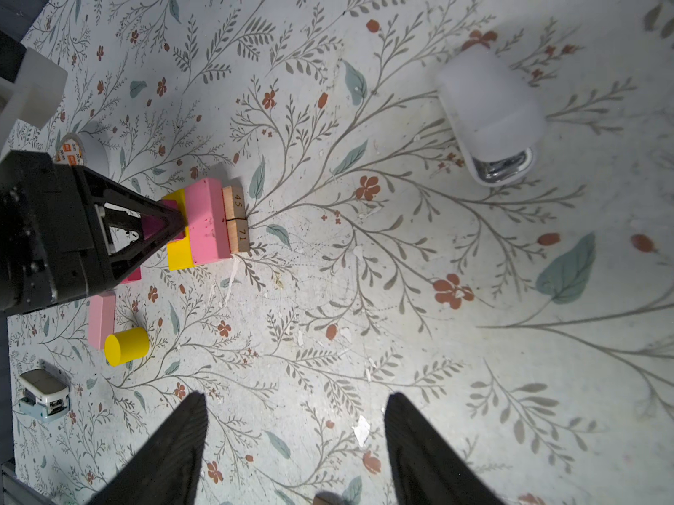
viewer distance to the white stapler @ (491, 118)	11.9cm.
measured depth of the spot at (321, 440)	20.4cm.
the spot at (435, 87) distance to camera	17.1cm.
